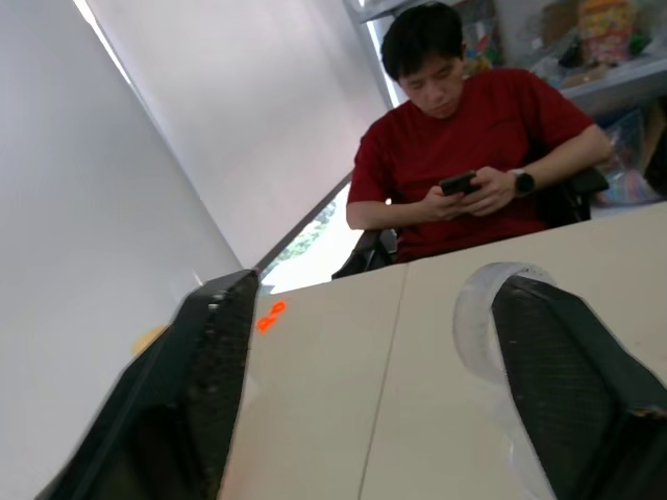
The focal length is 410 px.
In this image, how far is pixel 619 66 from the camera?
125.2 centimetres

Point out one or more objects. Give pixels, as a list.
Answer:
- person [459, 157]

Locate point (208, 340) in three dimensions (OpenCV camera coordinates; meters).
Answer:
(-0.021, 0.015, 0.069)

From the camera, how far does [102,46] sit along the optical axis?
0.824m

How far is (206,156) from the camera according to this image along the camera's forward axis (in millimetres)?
997

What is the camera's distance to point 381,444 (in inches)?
14.46

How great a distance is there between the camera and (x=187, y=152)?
94.9 centimetres

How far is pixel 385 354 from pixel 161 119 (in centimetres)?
74.6

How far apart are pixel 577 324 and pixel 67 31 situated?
992mm

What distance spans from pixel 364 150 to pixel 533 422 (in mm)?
1094

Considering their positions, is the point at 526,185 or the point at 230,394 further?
the point at 526,185

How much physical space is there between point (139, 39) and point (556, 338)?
1.061 m

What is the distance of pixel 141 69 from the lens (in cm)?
88.5

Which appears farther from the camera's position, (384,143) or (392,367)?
(384,143)

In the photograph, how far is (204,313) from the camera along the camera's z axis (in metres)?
0.074

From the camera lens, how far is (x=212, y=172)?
1003 millimetres

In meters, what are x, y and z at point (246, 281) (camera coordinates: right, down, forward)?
(-0.019, 0.006, 0.092)
